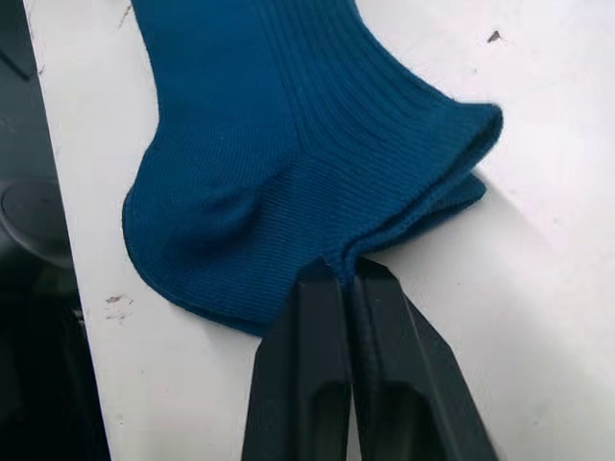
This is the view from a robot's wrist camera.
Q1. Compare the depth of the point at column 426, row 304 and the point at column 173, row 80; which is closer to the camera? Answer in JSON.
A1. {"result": "point at column 426, row 304"}

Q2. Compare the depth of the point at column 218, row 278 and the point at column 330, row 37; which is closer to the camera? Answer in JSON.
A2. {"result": "point at column 218, row 278"}

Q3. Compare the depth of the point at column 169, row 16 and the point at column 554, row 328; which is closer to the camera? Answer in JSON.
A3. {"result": "point at column 554, row 328"}

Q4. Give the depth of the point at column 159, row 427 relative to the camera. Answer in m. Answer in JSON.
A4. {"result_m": 0.095}

